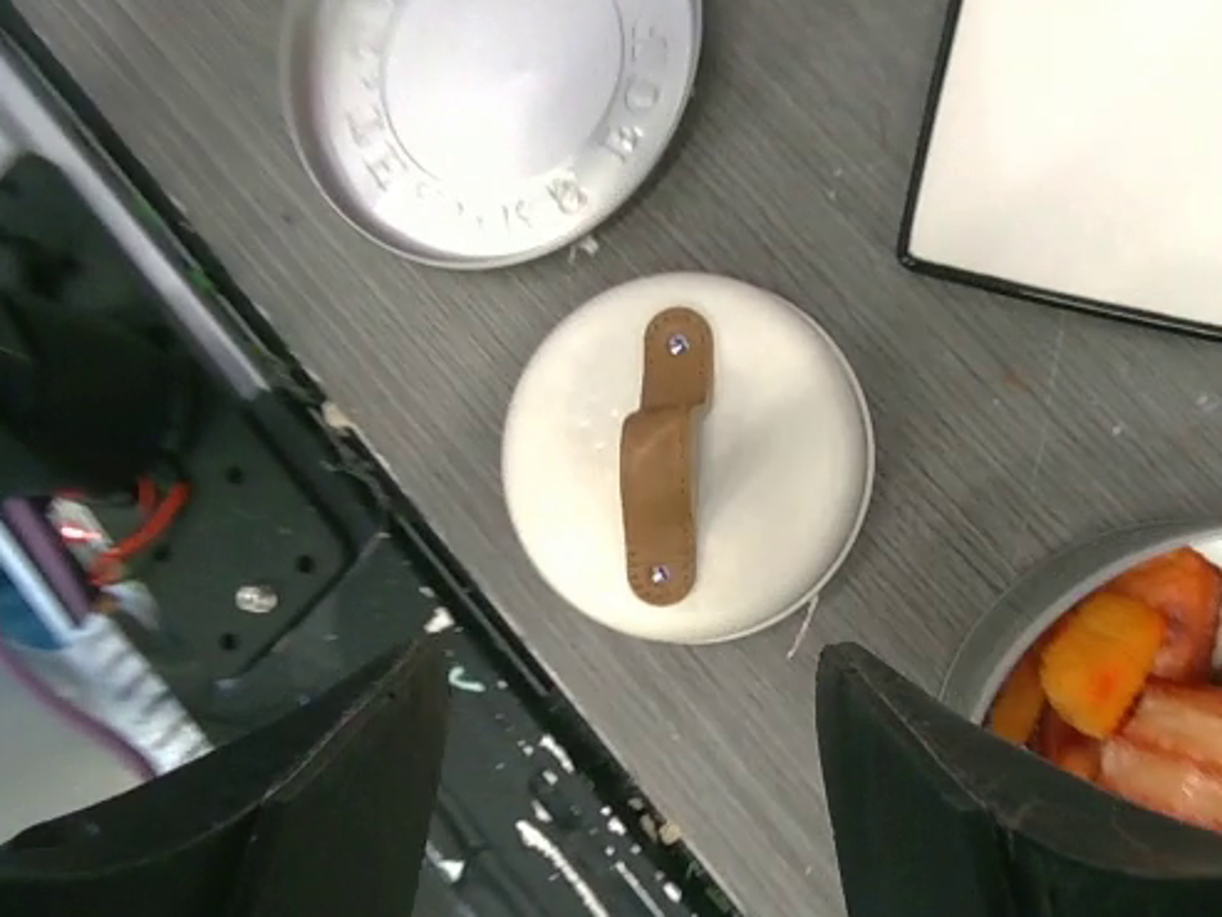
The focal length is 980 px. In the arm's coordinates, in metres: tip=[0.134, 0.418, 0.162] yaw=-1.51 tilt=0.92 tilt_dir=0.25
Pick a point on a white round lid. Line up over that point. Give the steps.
White round lid: pixel (757, 457)
Going straight down, the gripper lands at: (747, 620)
Offset right in the picture ≈ 0.004 m
Offset up in the picture ≈ 0.045 m
Picture right, in the arm's axes = (cos(yaw), sin(yaw)) = (cos(-1.51), sin(-1.51)) = (0.061, -0.998)
Picture up, in the arm's axes = (-sin(yaw), cos(yaw)) = (0.998, 0.061)
Move = offset right × picture right + offset up × picture up = 0.004 × (0.061, -0.998) + 0.045 × (0.998, 0.061) = (0.045, -0.001) m
New position = tip + move = (0.134, 0.418) + (0.045, -0.001) = (0.179, 0.417) m
Length of the move = √(0.045² + (-0.001)²) = 0.045 m
Lined up before moving (within 0.02 m)? 0.045 ≥ 0.02, so no
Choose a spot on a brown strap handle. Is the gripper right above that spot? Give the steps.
Brown strap handle: pixel (663, 452)
Going straight down, the gripper lands at: (747, 620)
Offset right in the picture ≈ -0.018 m
Offset up in the picture ≈ 0.044 m
Picture right, in the arm's axes = (cos(yaw), sin(yaw)) = (cos(-1.51), sin(-1.51)) = (0.061, -0.998)
Picture up, in the arm's axes = (-sin(yaw), cos(yaw)) = (0.998, 0.061)
Move = offset right × picture right + offset up × picture up = -0.018 × (0.061, -0.998) + 0.044 × (0.998, 0.061) = (0.043, 0.021) m
New position = tip + move = (0.134, 0.418) + (0.043, 0.021) = (0.177, 0.439) m
Length of the move = √(0.043² + 0.021²) = 0.048 m
Lined up (within 0.02 m)? 0.048 ≥ 0.02, so no
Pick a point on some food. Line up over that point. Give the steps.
Food: pixel (1203, 707)
Going straight down, the gripper lands at: (747, 620)
Offset right in the picture ≈ 0.110 m
Offset up in the picture ≈ -0.019 m
Picture right, in the arm's axes = (cos(yaw), sin(yaw)) = (cos(-1.51), sin(-1.51)) = (0.061, -0.998)
Picture up, in the arm's axes = (-sin(yaw), cos(yaw)) = (0.998, 0.061)
Move = offset right × picture right + offset up × picture up = 0.110 × (0.061, -0.998) + (-0.019) × (0.998, 0.061) = (-0.012, -0.111) m
New position = tip + move = (0.134, 0.418) + (-0.012, -0.111) = (0.122, 0.307) m
Length of the move = √((-0.012)² + (-0.111)²) = 0.112 m
Lined up before moving (within 0.02 m)? 0.112 ≥ 0.02, so no
